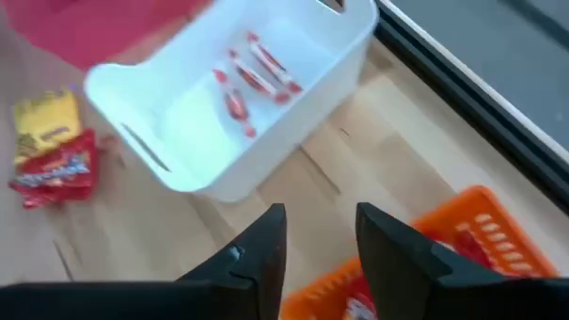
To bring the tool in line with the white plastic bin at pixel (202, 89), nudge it left.
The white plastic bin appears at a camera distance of 30.2 centimeters.
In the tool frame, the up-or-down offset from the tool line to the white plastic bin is 2.2 centimeters up.
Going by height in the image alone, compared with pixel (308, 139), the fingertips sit lower.
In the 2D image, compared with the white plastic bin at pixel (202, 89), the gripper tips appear lower.
